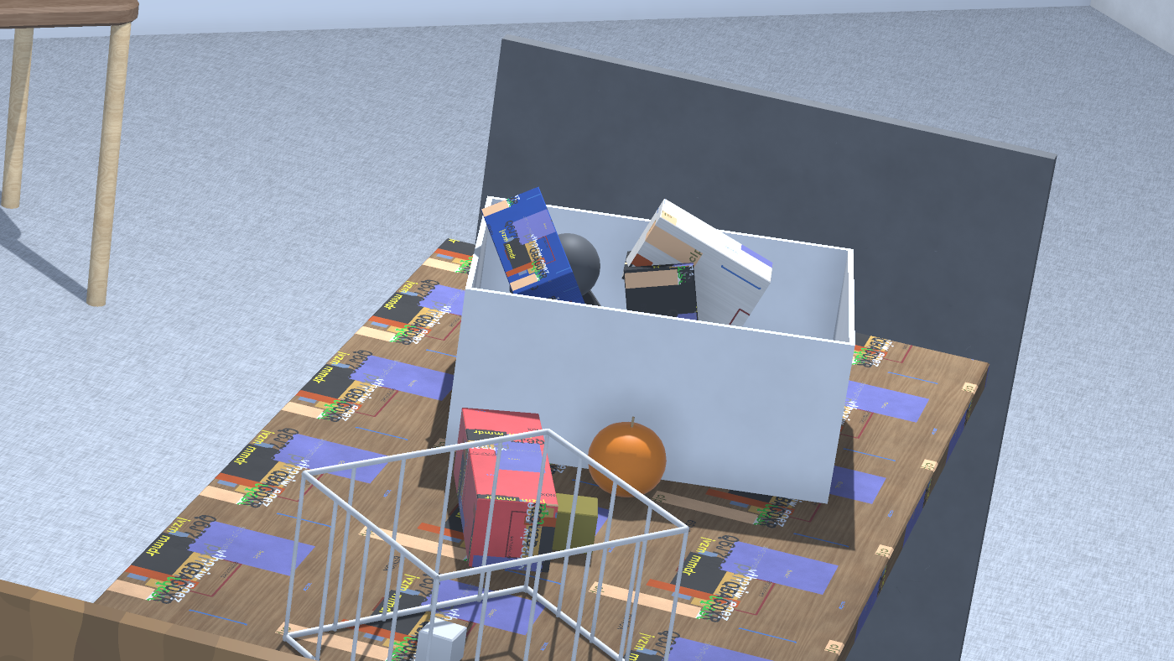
Compute the depth of the cube at (580,522) in camera coordinates. -> 358 centimeters.
Compute the depth of the box at (531,248) in camera coordinates. -> 375 centimeters.
Compute the depth of the spot at pixel (974,452) in camera coordinates. -> 438 centimeters.
Compute the depth of the spot at pixel (681,455) in camera coordinates. -> 376 centimeters.
Compute the depth of the spot at pixel (387,446) in camera coordinates. -> 375 centimeters.
Compute the depth of the spot at pixel (502,489) in camera coordinates. -> 353 centimeters.
What's the camera depth reading for the spot at pixel (473,367)? -> 373 centimeters.
Next, the distance between the box at (531,248) and the cube at (580,522). -> 31 centimeters.
